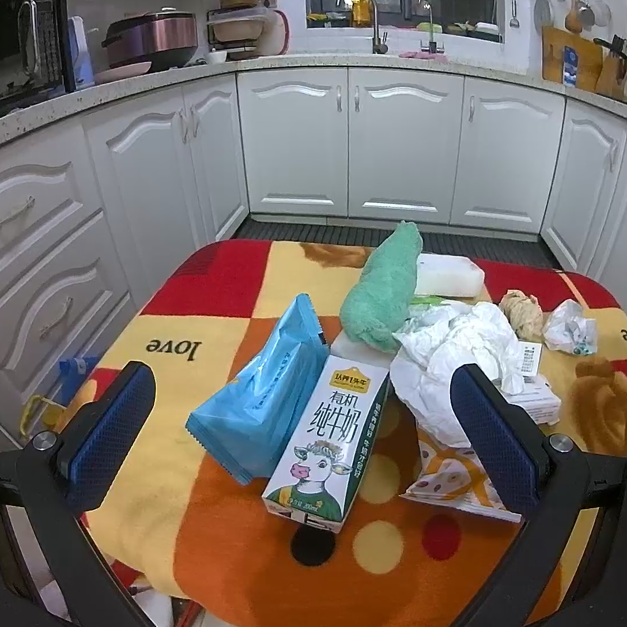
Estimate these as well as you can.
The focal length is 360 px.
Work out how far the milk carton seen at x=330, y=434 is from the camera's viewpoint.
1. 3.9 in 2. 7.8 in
2.
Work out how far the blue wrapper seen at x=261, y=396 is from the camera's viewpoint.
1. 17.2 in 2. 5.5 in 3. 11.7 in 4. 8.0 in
4.
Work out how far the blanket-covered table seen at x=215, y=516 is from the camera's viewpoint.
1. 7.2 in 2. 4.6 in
1.
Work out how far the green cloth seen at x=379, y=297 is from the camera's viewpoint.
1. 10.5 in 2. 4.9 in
1.
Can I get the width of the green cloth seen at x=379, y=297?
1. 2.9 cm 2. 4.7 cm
2.
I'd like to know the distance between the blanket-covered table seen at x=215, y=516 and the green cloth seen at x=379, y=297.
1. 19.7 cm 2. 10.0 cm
1.
